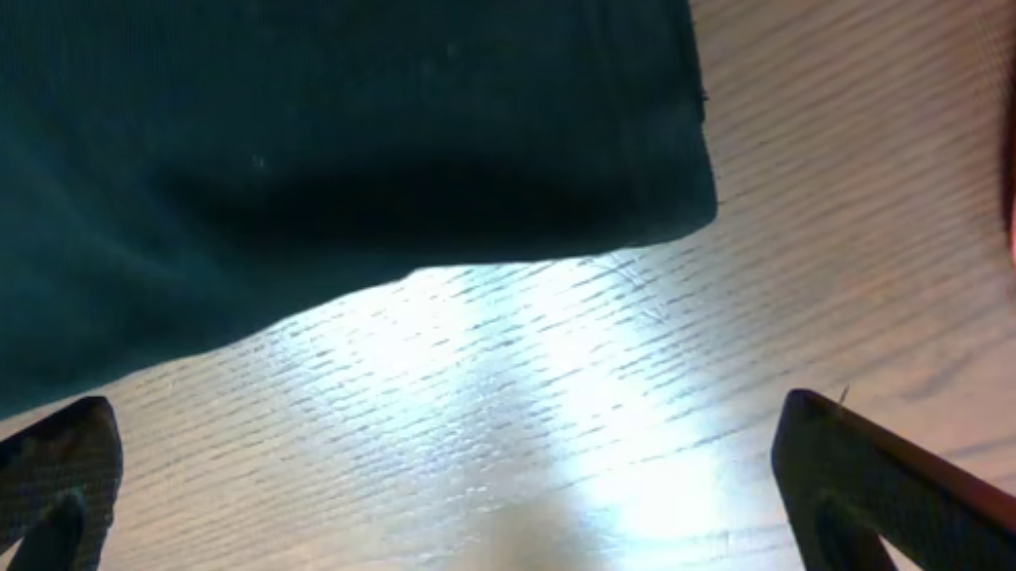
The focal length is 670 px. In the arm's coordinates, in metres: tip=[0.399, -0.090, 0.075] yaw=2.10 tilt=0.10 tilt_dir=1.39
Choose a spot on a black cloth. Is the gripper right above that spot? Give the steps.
Black cloth: at (212, 77)
Going straight down, the gripper lands at: (418, 181)
Gap right in the image ≈ -0.047 m
Gap up in the image ≈ 0.029 m
Image right, in the arm's axes = (cos(yaw), sin(yaw)) = (cos(2.10), sin(2.10)) = (-0.505, 0.863)
Image up, in the arm's axes = (-sin(yaw), cos(yaw)) = (-0.863, -0.505)
Move = gap right × image right + gap up × image up = -0.047 × (-0.505, 0.863) + 0.029 × (-0.863, -0.505) = (-0.001, -0.055) m
Target = tip + move = (0.399, -0.090) + (-0.001, -0.055) = (0.398, -0.145) m
Length of the move = √((-0.001)² + (-0.055)²) = 0.055 m
Lined up (within 0.02 m)? 0.055 ≥ 0.02, so no
